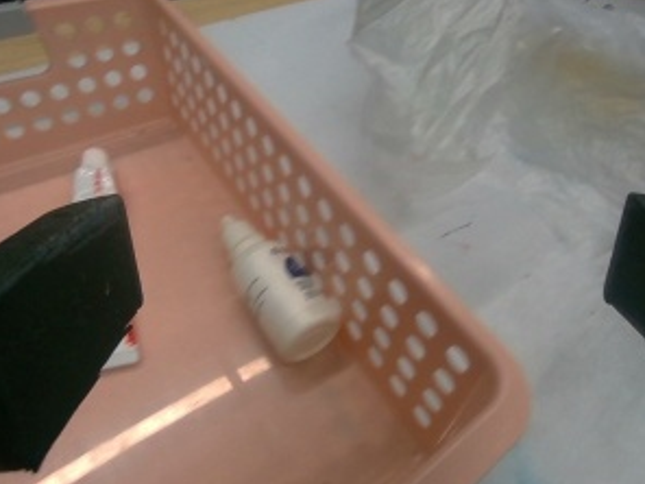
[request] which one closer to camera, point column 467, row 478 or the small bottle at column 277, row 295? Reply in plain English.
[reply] Comparing point column 467, row 478 and the small bottle at column 277, row 295, the smaller distance from the camera belongs to point column 467, row 478.
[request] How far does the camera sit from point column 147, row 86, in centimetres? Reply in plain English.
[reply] In this image, the depth of point column 147, row 86 is roughly 30.2cm.
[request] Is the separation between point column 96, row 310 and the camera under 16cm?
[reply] Yes.
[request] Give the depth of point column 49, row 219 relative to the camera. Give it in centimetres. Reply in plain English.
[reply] From where the picture was taken, point column 49, row 219 is about 7.4cm away.
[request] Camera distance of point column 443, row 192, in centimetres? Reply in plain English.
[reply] Point column 443, row 192 is at a depth of 29.0cm.
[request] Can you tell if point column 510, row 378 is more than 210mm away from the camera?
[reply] No.
